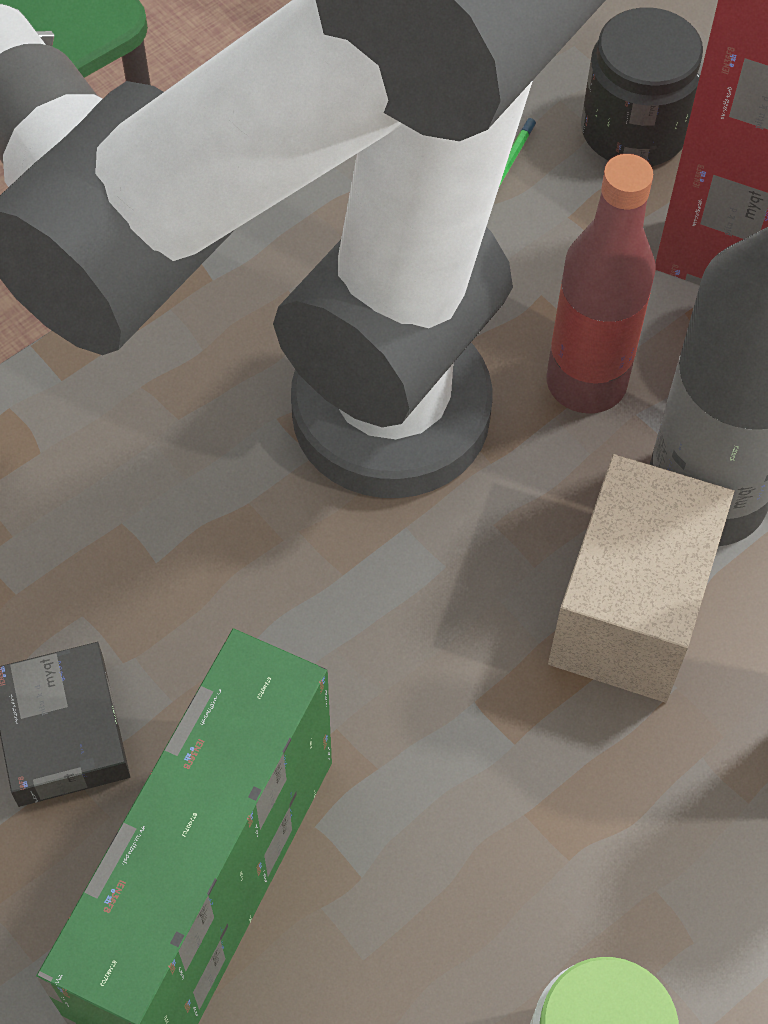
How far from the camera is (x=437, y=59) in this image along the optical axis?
2.711 feet

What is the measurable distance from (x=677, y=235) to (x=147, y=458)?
1.380 ft

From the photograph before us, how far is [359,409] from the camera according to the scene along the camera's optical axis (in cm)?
114.9

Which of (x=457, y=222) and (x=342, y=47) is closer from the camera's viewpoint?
(x=342, y=47)

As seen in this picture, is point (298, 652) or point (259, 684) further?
point (298, 652)

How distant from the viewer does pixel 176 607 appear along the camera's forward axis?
1.185 metres

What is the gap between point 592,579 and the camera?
43.26 inches

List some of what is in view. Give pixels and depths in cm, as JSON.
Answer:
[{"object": "box", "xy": [59, 725], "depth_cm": 111.2}, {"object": "jar", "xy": [642, 85], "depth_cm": 129.3}]

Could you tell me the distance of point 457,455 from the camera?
47.55 inches

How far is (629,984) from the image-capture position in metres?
0.952

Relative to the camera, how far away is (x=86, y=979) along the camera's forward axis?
2.990 ft

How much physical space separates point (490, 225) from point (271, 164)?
17.74 inches

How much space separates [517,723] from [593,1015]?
0.801ft

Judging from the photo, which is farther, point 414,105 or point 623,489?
point 623,489

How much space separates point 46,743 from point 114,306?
0.300 m

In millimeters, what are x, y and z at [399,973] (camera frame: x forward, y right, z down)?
(1066, 9, 282)

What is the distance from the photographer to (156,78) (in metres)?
2.506

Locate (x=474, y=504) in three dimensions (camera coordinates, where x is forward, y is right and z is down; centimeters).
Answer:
(122.6, 6.4, -0.5)
